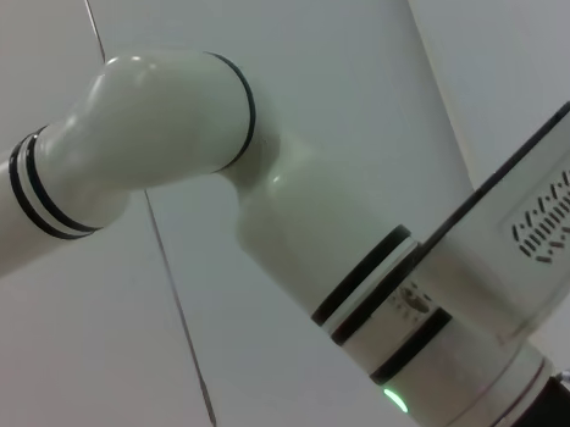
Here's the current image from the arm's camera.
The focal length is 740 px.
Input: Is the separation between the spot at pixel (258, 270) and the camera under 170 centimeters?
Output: yes
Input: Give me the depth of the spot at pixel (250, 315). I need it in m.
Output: about 0.817 meters
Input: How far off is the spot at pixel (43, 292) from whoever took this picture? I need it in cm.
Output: about 75.8 centimeters
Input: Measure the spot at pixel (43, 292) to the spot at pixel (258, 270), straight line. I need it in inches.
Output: about 9.0 inches
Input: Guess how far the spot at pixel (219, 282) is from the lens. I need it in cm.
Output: about 81.2 centimeters
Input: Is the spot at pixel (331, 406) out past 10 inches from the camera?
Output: yes
